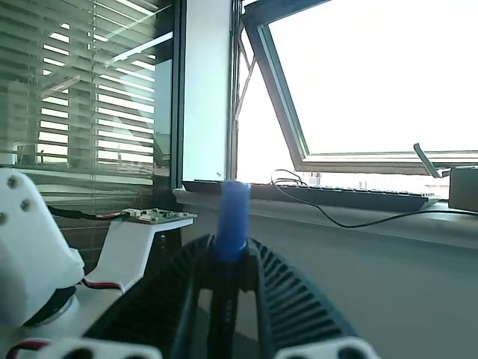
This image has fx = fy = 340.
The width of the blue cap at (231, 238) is 10mm.
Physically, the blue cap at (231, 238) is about 29mm in length.
